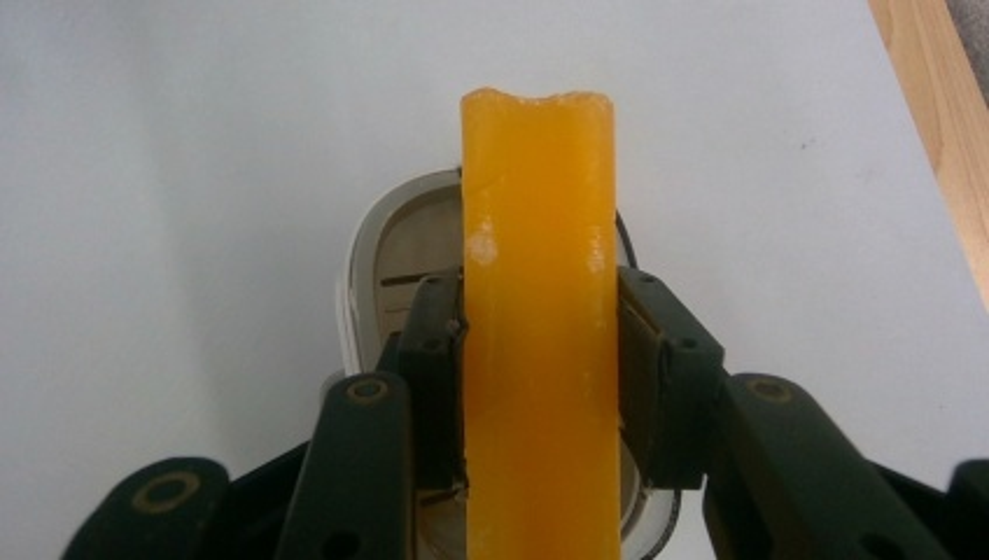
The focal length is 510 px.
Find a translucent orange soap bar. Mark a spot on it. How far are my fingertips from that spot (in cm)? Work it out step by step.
Where the fingertips would meet: pixel (533, 309), depth ≈ 11.2 cm
Translucent orange soap bar: pixel (539, 288), depth ≈ 8.9 cm
Ahead = object depth - fingertip depth = 8.9 - 11.2 = -2.3 cm
Right of the fingertips ≈ -0.1 cm
Down from the fingertips ≈ -0.5 cm
Total distance = √(ahead² + right² + down²) = √((-2.3)² + (-0.1)² + (-0.5)²) = 2.4 cm
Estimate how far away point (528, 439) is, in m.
0.087
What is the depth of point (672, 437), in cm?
7.7
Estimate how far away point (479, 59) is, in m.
0.211
